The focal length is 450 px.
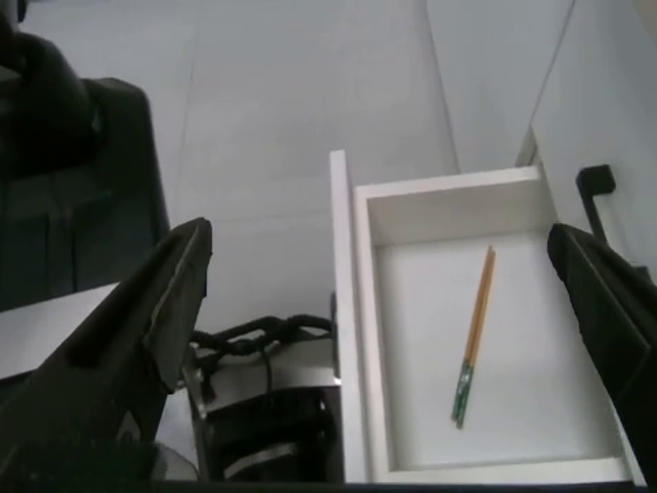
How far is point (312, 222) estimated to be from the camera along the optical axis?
3.688ft

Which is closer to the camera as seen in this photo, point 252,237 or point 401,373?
point 401,373

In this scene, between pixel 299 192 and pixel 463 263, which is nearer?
pixel 463 263

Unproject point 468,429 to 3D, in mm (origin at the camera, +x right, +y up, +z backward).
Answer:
(161, -209, -504)

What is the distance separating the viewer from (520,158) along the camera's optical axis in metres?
0.472

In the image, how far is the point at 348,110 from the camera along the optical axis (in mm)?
1219

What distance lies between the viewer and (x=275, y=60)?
4.510ft

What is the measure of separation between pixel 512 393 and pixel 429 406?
0.322ft

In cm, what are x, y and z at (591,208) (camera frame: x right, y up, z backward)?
(17.4, 2.5, -28.5)

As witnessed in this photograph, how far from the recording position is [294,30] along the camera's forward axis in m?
1.409

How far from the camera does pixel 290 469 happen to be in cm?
72.9

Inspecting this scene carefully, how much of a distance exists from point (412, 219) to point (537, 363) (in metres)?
0.225

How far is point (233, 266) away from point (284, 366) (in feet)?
1.342

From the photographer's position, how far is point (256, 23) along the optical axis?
1468 mm

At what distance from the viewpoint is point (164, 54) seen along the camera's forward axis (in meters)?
1.518

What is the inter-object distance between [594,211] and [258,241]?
0.928 metres
